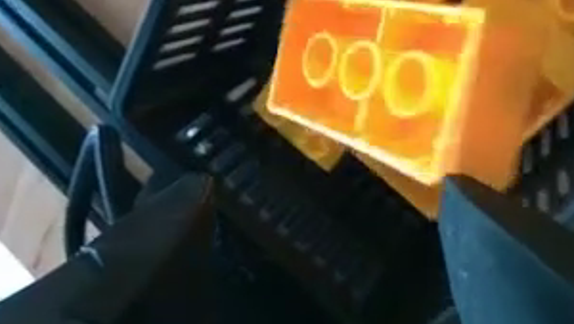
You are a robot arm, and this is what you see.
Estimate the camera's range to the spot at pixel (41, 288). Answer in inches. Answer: 2.6 inches
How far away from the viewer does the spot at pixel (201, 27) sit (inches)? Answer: 7.1 inches
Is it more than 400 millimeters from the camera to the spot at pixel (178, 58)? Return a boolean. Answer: False
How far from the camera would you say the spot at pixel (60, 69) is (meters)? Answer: 0.248 meters
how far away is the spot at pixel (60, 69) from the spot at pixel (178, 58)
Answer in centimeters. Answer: 8.8 centimeters
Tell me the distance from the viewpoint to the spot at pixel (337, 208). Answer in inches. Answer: 7.7 inches
